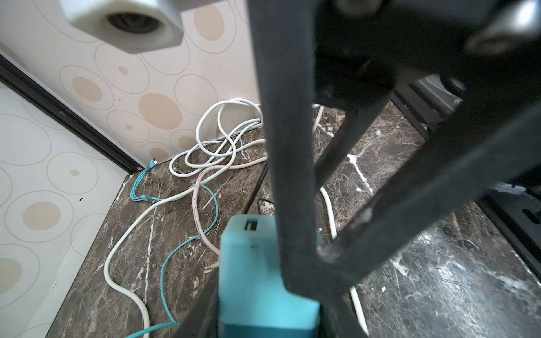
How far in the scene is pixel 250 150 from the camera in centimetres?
42.5

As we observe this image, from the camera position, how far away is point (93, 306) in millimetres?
341

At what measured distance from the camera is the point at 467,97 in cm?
4.0

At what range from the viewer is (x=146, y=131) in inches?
21.43

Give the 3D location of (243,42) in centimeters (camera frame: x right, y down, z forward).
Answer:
(-5.3, -25.3, 40.2)

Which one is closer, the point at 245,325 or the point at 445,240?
the point at 245,325

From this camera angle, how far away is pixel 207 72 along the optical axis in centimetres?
43.9

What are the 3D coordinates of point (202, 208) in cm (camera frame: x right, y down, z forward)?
(-13.3, 7.3, 38.2)

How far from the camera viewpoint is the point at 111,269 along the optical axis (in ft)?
1.233

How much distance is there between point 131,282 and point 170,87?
39.6cm

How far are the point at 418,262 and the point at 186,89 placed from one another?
53.0 cm

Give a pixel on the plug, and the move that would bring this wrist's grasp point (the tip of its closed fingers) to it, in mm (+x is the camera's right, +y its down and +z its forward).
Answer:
(251, 278), offset (-5, -13, -24)

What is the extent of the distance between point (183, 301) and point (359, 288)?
25.0 cm

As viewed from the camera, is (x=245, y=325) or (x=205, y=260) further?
(x=205, y=260)

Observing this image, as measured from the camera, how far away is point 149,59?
1.352ft

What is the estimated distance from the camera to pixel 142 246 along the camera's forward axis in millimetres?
379

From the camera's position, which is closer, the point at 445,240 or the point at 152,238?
the point at 445,240

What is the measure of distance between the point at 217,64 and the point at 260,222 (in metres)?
0.440
